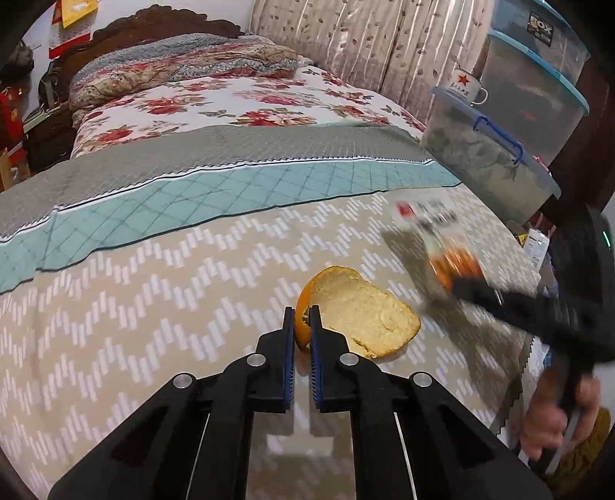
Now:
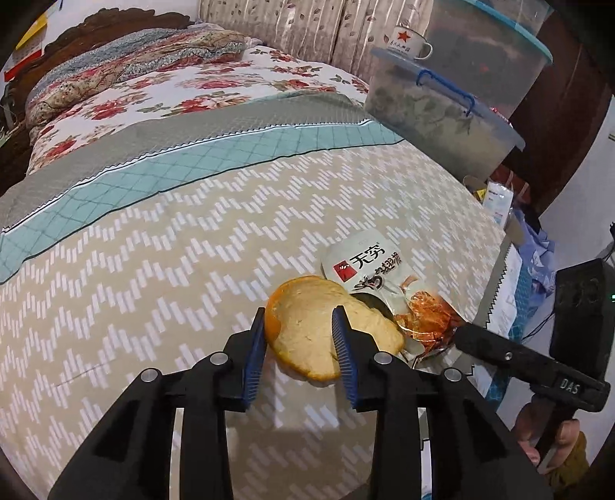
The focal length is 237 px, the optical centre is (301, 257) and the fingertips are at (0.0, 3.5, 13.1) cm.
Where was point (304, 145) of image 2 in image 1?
[376, 181]
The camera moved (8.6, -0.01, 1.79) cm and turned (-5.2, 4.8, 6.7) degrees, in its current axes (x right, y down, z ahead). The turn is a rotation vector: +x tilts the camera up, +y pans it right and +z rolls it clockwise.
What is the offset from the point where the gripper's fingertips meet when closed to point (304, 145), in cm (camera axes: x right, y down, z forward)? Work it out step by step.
In image 1: (376, 181)
Lens distortion: too large to triangulate
Estimated depth ≈ 29.5 cm
Right of the camera ≈ 0.4 cm
Down from the camera ≈ -15.3 cm
Offset = (right, down, depth) − fingertips = (0.4, -15.3, 29.5) − (0.0, 3.5, 13.1) = (0.4, -18.8, 16.4) cm
Would closing now pinch that exact spot? no
